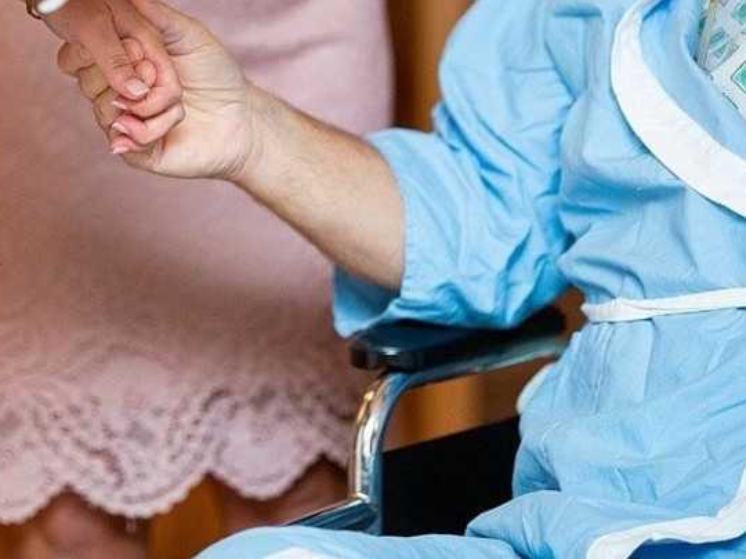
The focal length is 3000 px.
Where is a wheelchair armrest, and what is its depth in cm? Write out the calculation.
Position in the image: (419, 369)
Edges: (303, 521), (551, 308)
Apparent size = sqrt((551 - 303)^2 + (521 - 308)^2) = 327 px
True size ≈ 26.2 cm
Depth = focal length * true size / apparent size = 3000 * 26.2 / 327 = 240.4 cm
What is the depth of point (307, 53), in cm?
273.7
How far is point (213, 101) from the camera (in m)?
2.33
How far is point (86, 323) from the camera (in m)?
2.73
